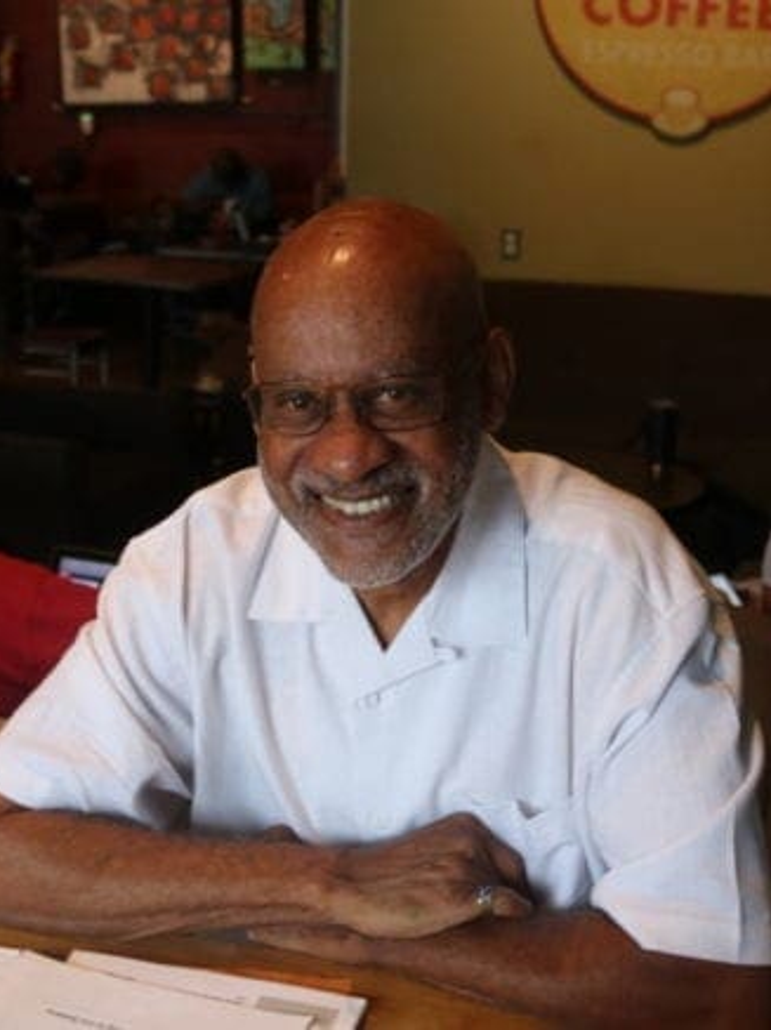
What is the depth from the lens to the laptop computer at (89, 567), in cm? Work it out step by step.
Edge pixels: (56, 558), (113, 569)
Real size across the view ≈ 9.0 cm
Size in pixels = √((113 - 56)² + (569 - 558)²) = 58 px
Focal length ≈ 1590 px
Distance = focal length × real size / size in pixels = 1590 × 9.0 / 58 = 246.7 cm
